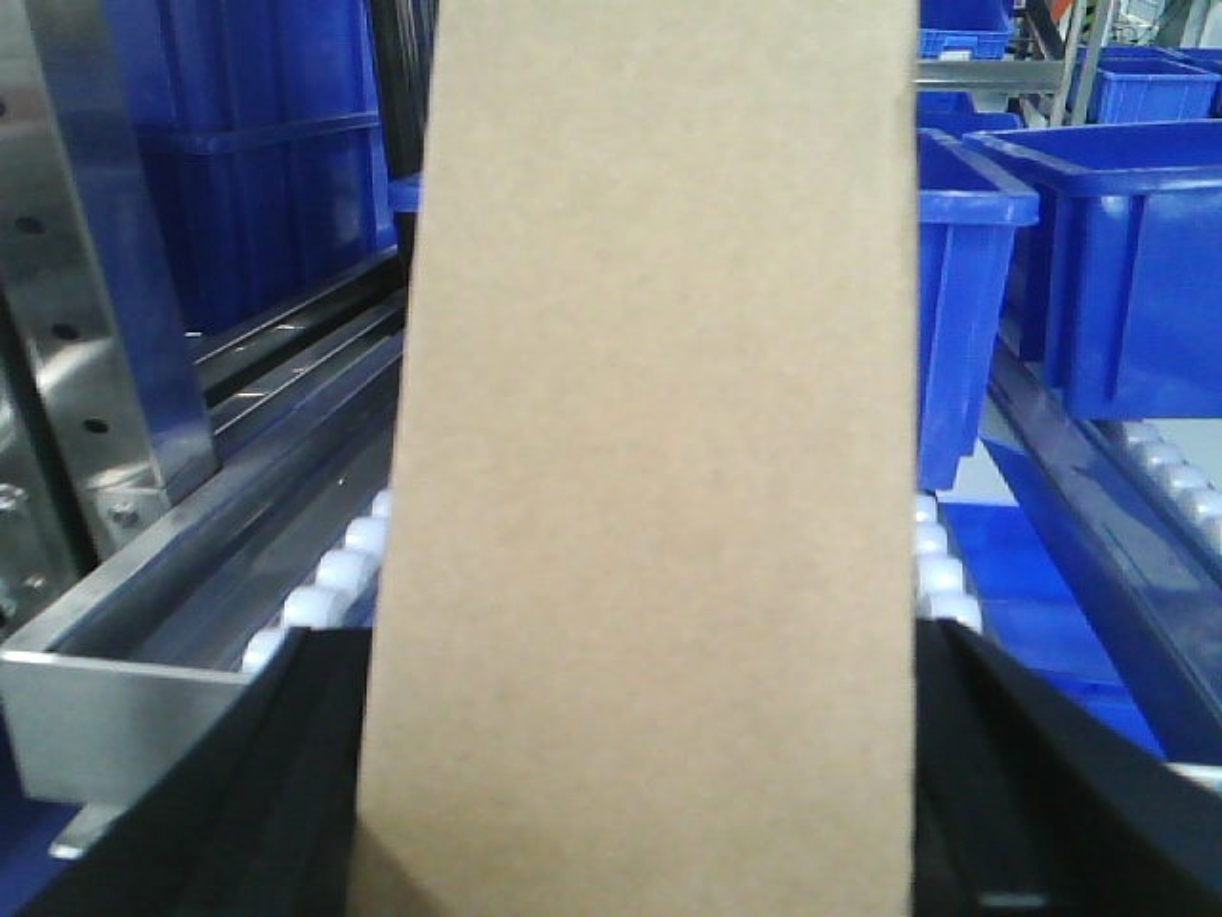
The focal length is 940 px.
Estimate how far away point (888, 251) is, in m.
0.09
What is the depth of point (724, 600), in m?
0.08
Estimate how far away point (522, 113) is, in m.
0.09
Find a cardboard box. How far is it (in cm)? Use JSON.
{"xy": [652, 478], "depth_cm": 8.6}
